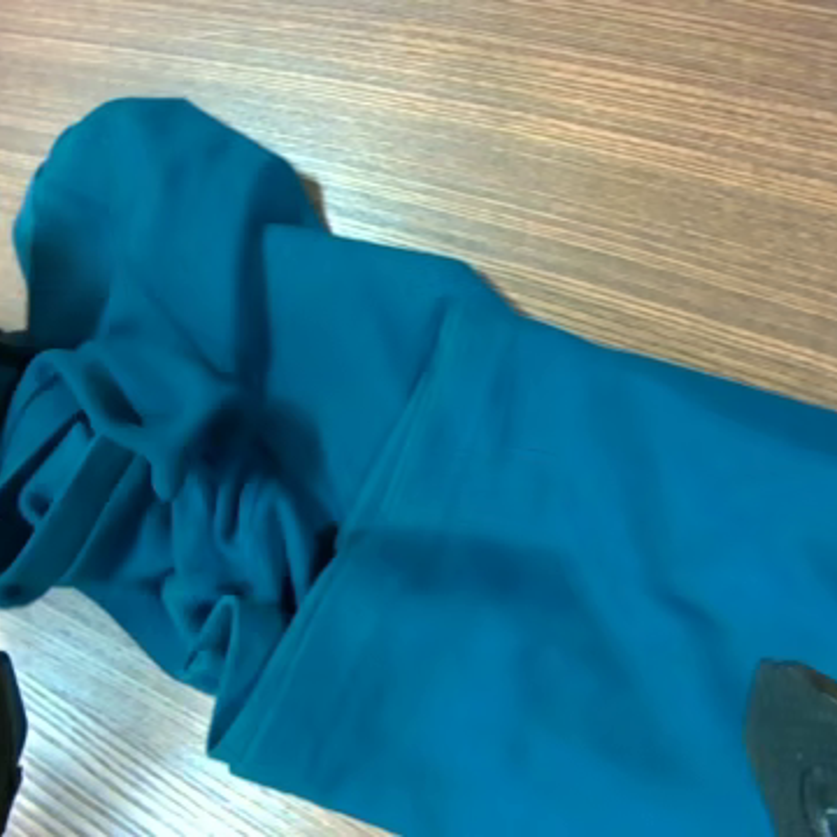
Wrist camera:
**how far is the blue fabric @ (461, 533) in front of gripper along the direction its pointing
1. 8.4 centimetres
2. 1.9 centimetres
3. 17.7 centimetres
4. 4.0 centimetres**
3

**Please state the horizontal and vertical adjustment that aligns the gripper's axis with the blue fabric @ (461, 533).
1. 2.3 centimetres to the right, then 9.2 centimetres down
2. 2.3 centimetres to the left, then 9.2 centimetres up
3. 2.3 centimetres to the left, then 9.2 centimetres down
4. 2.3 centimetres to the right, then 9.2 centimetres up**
1

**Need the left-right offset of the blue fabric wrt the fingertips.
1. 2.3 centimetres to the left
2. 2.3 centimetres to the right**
2

